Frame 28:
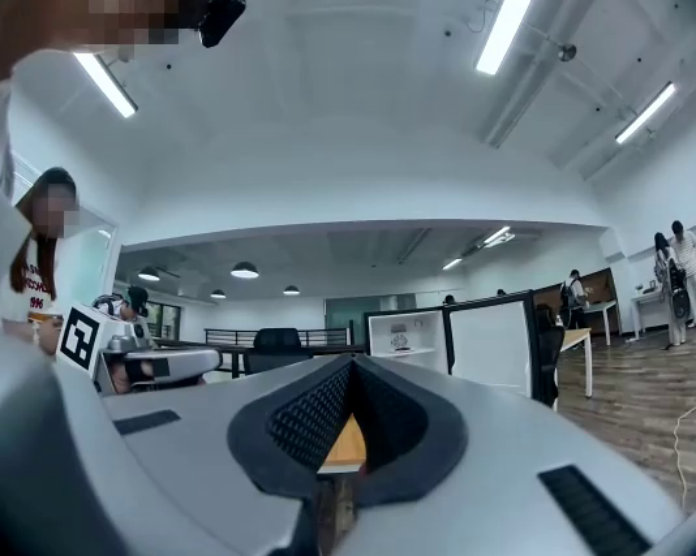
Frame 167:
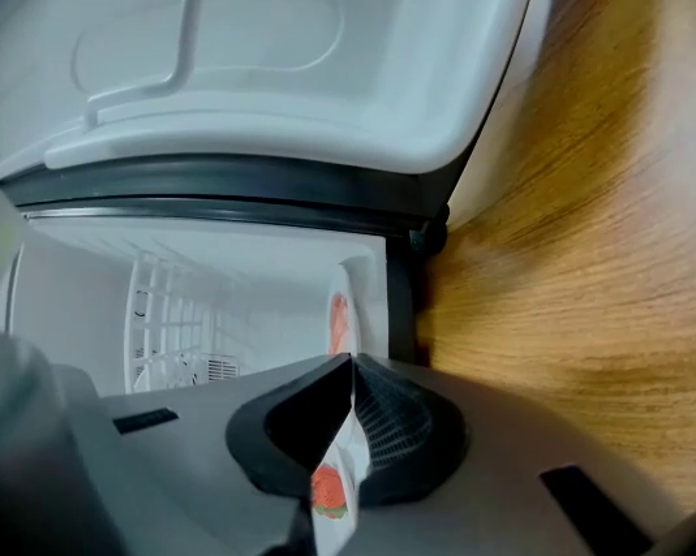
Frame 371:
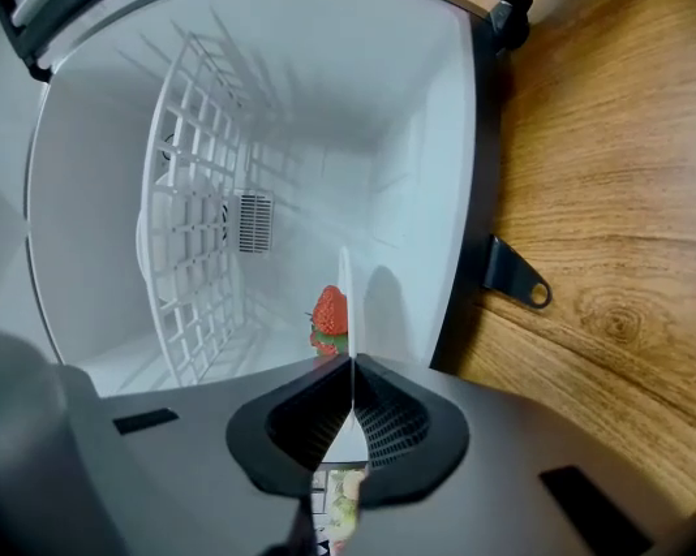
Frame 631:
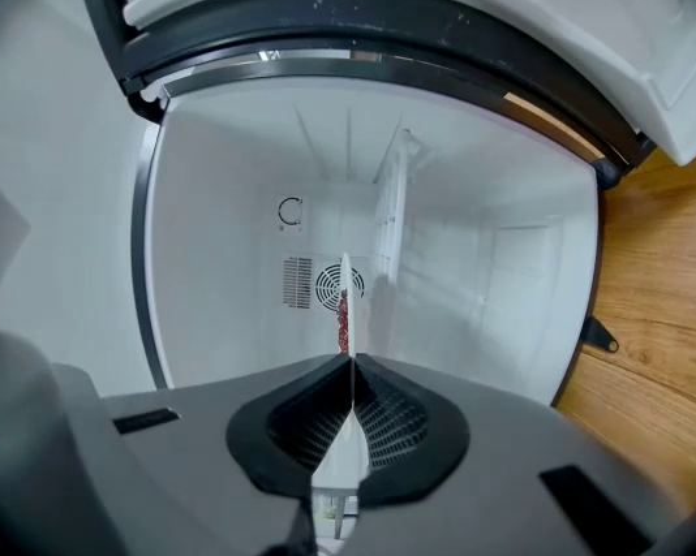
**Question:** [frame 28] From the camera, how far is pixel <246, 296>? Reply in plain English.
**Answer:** The camera is 5.47 metres from pixel <246, 296>.

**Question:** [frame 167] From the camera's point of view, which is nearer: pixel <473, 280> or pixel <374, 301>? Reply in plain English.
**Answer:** Pixel <473, 280> sits closer.

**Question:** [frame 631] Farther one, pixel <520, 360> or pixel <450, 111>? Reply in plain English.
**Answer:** Pixel <520, 360> is deeper.

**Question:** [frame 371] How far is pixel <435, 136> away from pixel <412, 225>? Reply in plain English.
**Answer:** Roughly 0.07 metres.

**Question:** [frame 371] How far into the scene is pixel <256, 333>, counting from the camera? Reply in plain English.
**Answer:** Its depth is about 0.31 metres.

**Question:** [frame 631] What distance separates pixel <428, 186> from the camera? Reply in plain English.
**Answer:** It's about 0.26 metres away.

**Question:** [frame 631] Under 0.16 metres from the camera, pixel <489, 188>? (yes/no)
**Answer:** no

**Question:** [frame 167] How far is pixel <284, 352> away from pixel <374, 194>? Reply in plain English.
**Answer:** They're about 0.29 metres apart.

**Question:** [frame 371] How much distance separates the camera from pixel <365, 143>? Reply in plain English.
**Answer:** I'd estimate 0.26 metres.

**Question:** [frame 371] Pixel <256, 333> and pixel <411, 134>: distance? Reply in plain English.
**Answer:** It comes to 0.34 metres.

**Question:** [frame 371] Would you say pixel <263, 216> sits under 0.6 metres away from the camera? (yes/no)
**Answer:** yes

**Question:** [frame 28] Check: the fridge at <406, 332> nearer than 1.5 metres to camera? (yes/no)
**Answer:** yes

